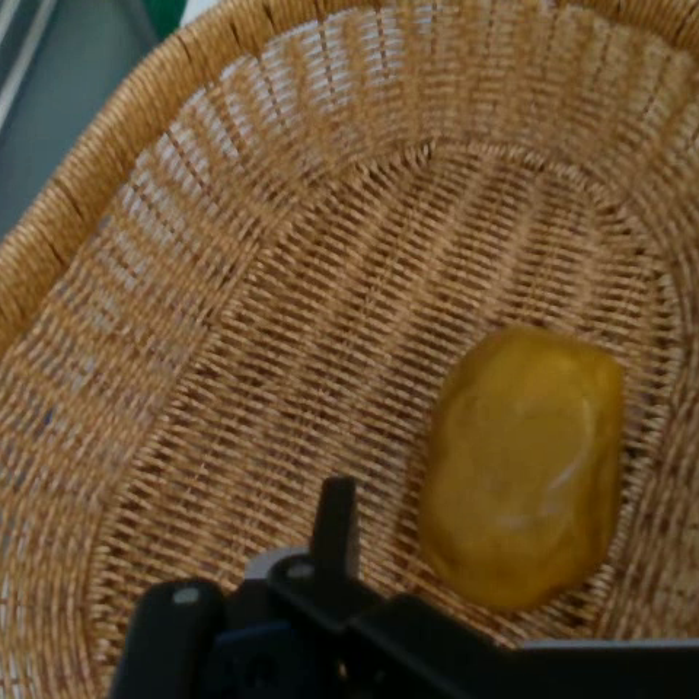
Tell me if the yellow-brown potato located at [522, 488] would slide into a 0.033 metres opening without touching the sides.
No.
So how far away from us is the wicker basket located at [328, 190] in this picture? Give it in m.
0.368
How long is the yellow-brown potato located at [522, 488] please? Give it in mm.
87
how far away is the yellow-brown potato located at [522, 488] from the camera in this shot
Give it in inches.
9.9
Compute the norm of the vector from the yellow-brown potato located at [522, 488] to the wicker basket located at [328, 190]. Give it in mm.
170
